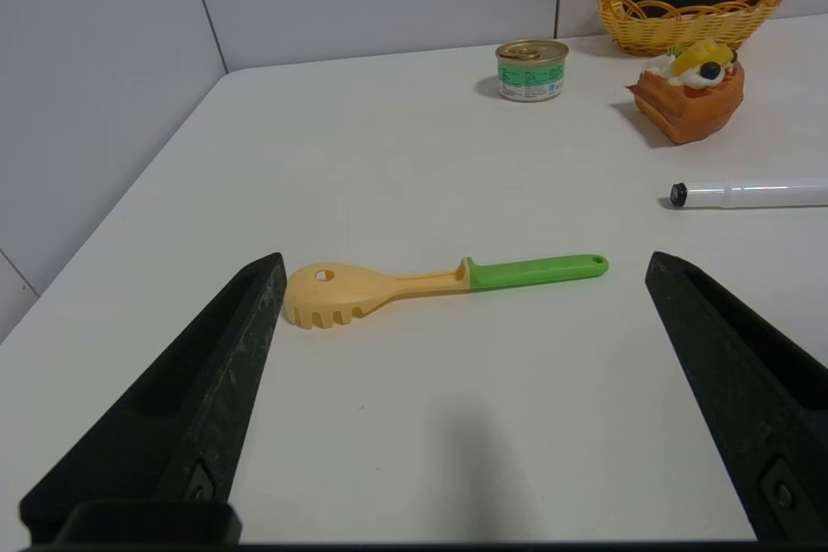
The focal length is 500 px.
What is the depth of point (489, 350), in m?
0.246
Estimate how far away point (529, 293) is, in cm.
27.3
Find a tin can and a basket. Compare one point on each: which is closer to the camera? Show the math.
Tin can: at (529, 57), depth ≈ 45.5 cm
Basket: at (638, 40), depth ≈ 51.3 cm
Depths: 45.5 < 51.3
Answer: tin can
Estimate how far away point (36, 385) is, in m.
0.256
